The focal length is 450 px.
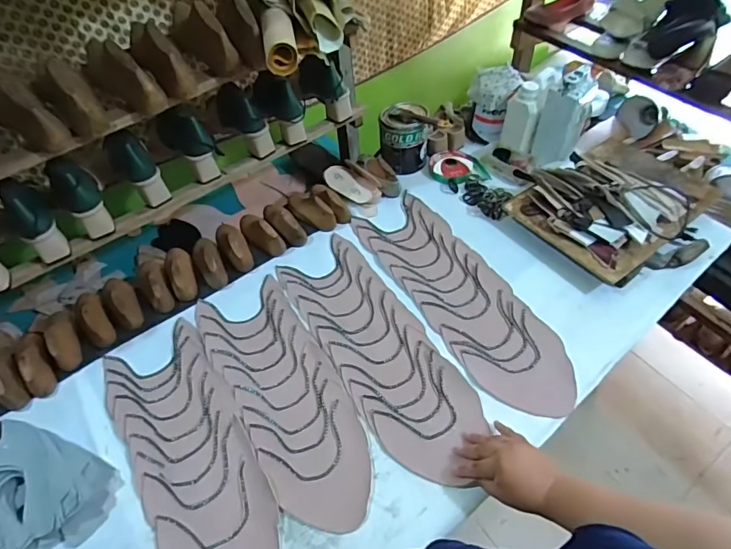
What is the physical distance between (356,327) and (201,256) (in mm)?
338

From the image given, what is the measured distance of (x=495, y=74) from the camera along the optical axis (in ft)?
3.309

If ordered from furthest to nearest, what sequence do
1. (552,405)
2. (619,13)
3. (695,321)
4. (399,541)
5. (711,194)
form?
(695,321), (619,13), (711,194), (552,405), (399,541)

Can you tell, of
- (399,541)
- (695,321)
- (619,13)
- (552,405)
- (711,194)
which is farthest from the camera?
(695,321)

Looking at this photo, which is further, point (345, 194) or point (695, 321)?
point (695, 321)

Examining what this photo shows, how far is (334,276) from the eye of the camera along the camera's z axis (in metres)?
0.883

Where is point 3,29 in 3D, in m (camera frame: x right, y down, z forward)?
(-0.671, -0.453, 0.839)

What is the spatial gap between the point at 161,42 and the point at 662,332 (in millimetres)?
1650

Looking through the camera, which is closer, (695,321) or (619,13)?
(619,13)

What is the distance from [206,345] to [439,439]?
1.410 feet

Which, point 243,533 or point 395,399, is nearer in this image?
point 243,533

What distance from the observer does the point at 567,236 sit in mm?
843

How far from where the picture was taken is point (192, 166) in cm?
90.1

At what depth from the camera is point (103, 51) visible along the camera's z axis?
72.8 cm

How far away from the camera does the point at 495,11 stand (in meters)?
1.619

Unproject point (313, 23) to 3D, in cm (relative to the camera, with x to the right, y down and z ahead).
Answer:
(-8.6, -41.1, 74.1)

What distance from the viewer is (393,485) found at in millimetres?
650

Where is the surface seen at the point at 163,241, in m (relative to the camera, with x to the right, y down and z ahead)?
(-0.531, -0.088, 1.189)

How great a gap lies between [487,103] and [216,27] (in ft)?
1.913

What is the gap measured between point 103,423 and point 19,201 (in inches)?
15.32

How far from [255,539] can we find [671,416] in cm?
133.2

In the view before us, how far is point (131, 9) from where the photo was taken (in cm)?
94.6

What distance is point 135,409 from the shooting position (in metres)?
0.739
